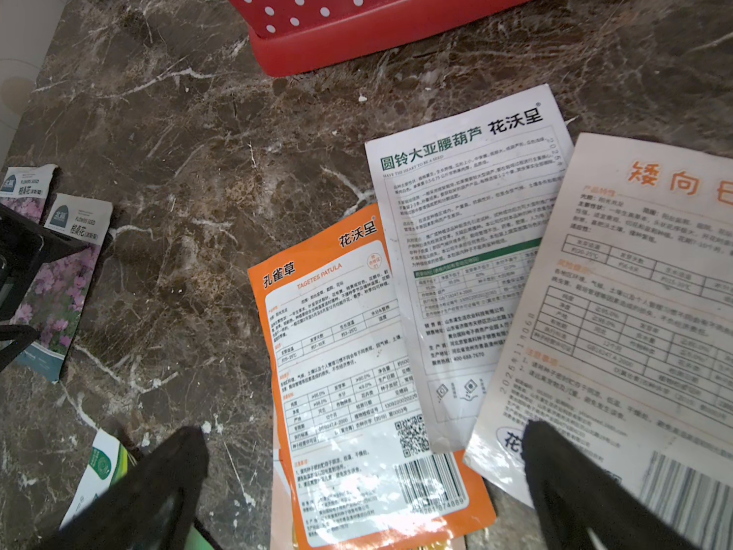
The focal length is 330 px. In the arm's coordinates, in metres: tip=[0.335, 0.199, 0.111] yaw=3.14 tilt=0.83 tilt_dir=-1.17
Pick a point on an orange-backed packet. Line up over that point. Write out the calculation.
Orange-backed packet: at (379, 493)
Where the gripper would land: (430, 404)
Offset right in the image: about -0.029 m
Offset up in the image: about -0.042 m
Image right, in the arm's axes = (cos(yaw), sin(yaw)) = (cos(3.14), sin(3.14)) = (-1.000, 0.002)
Image up, in the arm's axes = (-sin(yaw), cos(yaw)) = (-0.002, -1.000)
Move = offset right * image right + offset up * image up = -0.029 * (-1.000, 0.002) + (-0.042) * (-0.002, -1.000) = (0.029, 0.042) m
Goal = tip + move = (0.335, 0.199) + (0.029, 0.042) = (0.364, 0.241) m
Distance to move = sqrt(0.029^2 + 0.042^2) = 0.051 m
Lined up to begin with (within 0.02 m)? 0.051 >= 0.02, so no
